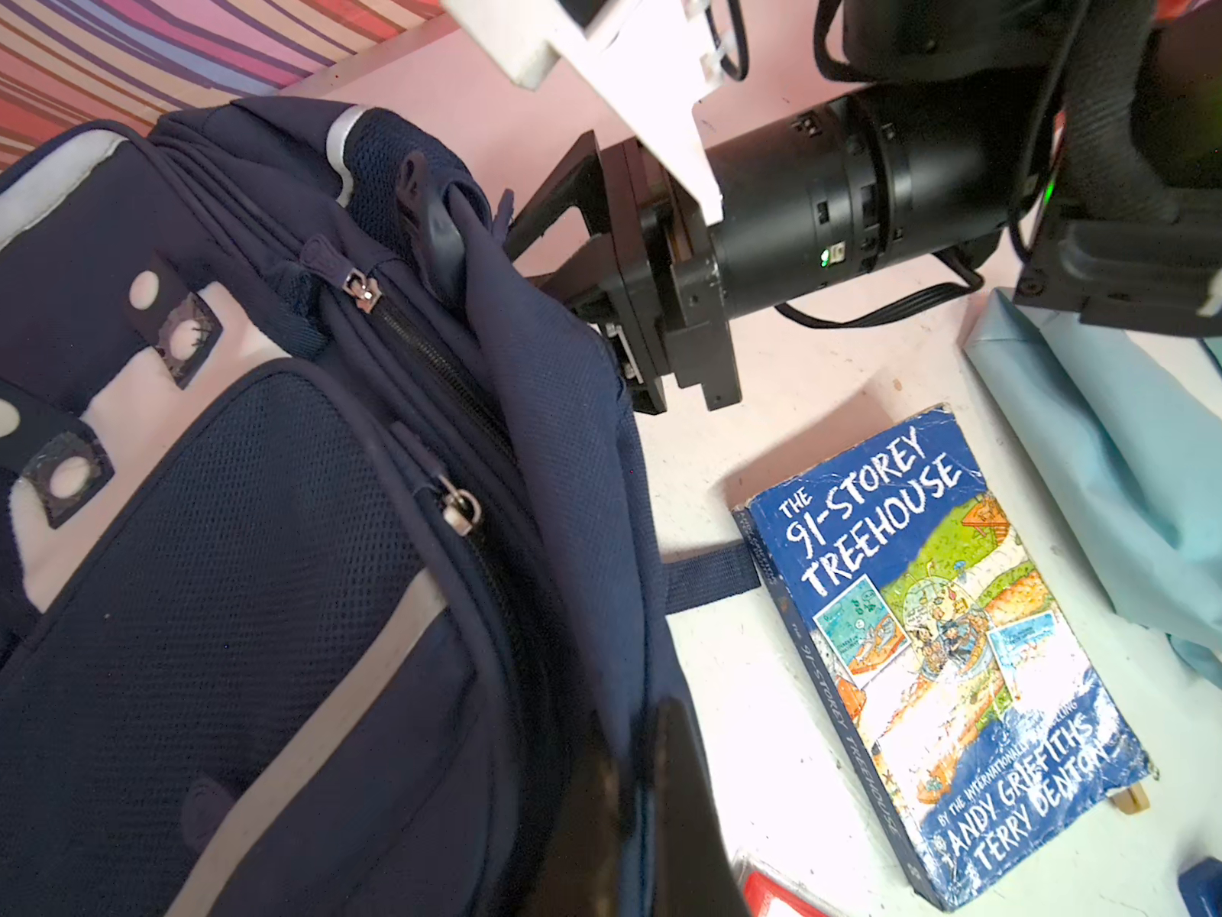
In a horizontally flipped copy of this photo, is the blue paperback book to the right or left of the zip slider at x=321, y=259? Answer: left
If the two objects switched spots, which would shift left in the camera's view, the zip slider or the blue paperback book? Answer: the blue paperback book
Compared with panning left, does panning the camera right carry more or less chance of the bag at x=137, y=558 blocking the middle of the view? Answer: less
